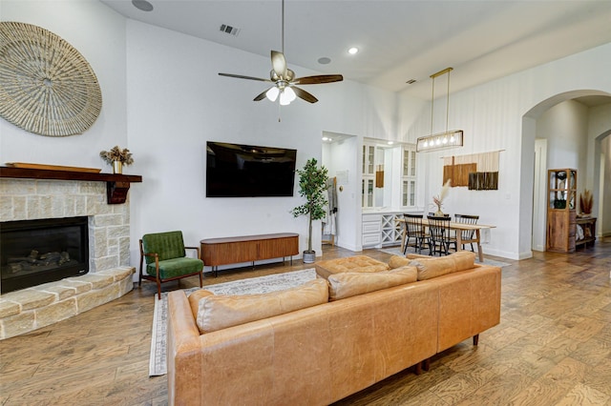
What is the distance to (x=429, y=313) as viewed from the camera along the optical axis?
2035 millimetres

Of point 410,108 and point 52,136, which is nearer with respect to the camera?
point 52,136

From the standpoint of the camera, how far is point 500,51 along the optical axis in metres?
4.86

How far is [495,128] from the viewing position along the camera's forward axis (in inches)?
243

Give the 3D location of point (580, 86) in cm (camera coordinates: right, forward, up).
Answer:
(481, 486, 204)

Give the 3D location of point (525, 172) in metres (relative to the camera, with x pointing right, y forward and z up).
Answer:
(4.57, 5.79, 0.62)

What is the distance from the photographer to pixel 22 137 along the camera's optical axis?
3062 millimetres

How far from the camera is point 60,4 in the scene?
130 inches

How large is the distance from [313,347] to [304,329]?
5.1 inches

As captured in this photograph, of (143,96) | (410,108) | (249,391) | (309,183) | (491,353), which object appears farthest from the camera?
(410,108)

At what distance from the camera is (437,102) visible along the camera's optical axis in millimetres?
7379

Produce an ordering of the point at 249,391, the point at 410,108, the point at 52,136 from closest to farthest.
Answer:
the point at 249,391 < the point at 52,136 < the point at 410,108

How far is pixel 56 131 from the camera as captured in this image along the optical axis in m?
3.30

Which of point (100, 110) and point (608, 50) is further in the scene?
point (608, 50)

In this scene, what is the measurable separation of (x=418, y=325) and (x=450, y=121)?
21.5 feet

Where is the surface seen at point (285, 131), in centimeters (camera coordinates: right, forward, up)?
(-38, 545, 139)

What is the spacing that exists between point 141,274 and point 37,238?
47.1 inches

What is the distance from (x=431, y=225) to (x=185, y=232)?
451cm

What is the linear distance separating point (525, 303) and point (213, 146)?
16.2 feet

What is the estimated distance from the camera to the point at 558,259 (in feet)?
18.8

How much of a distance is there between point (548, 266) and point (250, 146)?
235 inches

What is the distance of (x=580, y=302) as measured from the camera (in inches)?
138

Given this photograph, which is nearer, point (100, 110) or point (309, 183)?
point (100, 110)
